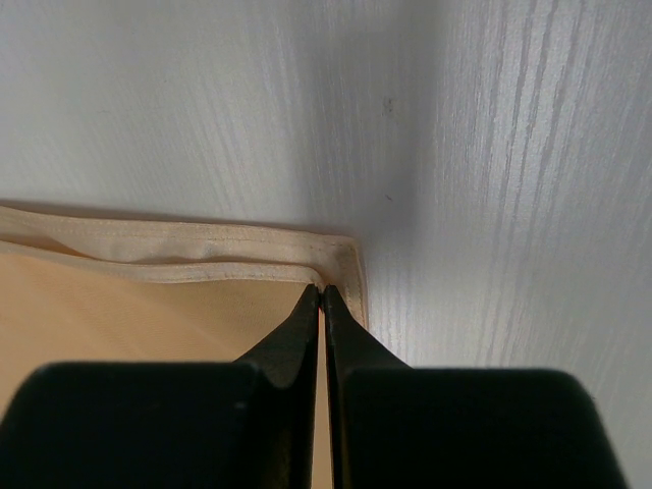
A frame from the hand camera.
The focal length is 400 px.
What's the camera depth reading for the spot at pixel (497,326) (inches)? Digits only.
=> 5.9
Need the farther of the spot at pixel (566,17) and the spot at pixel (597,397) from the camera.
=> spot at pixel (597,397)
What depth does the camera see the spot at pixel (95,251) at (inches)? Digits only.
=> 6.4
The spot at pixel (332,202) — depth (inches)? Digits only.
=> 5.2
